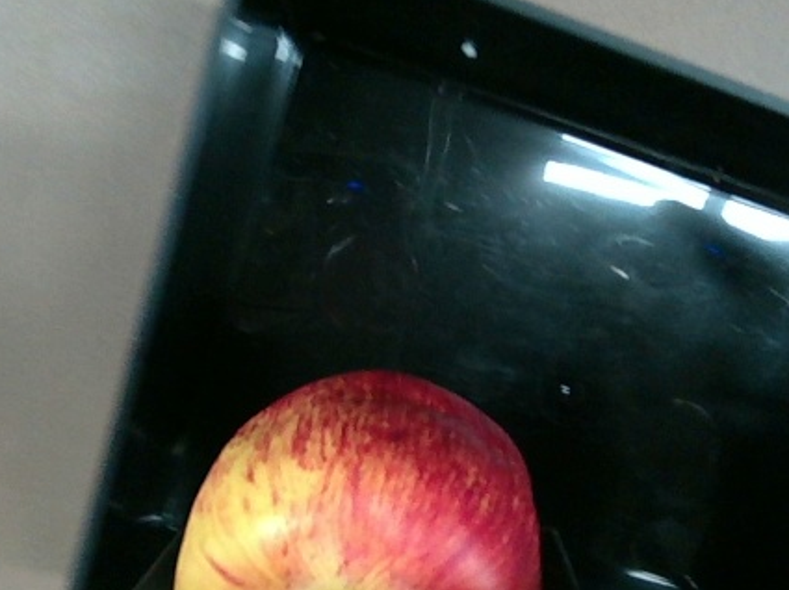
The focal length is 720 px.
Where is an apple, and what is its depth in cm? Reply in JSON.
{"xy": [359, 583], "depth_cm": 11.6}
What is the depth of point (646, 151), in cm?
29.4
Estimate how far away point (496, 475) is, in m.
0.130
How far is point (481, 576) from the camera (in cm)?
11.8
